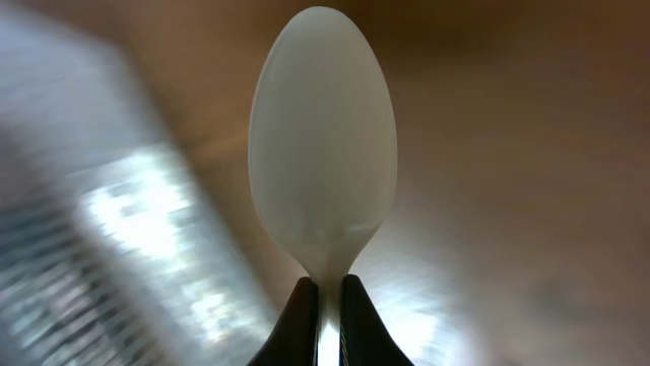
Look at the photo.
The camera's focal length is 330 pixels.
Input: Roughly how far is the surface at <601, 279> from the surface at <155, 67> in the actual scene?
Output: 34.9 centimeters
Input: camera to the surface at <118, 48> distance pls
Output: 25.9 centimeters
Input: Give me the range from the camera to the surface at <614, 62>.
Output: 19.2 centimeters
